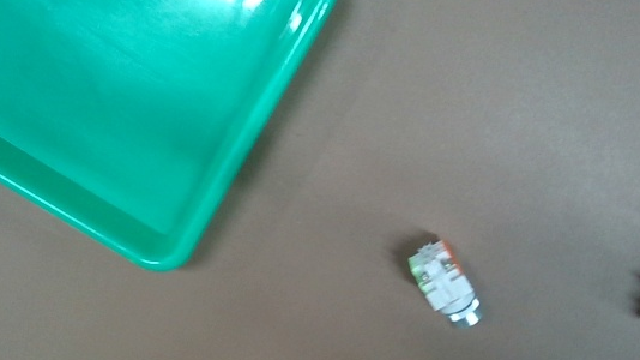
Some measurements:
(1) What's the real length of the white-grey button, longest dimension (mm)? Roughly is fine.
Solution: Roughly 68 mm.
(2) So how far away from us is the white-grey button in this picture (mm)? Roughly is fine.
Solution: Roughly 322 mm.
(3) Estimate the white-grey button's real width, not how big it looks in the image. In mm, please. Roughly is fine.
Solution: Roughly 31 mm.
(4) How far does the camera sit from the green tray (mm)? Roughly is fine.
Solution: Roughly 328 mm.
